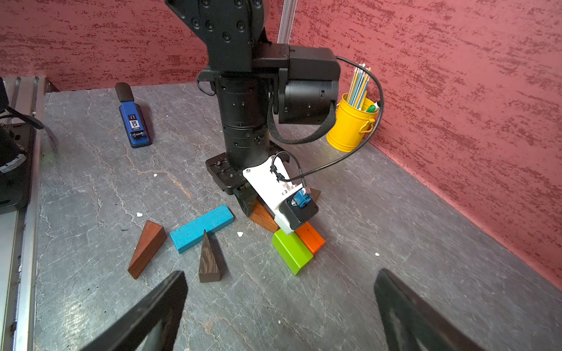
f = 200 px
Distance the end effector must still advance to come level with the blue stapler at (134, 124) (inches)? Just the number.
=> 12.6
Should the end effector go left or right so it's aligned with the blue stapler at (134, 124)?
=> left
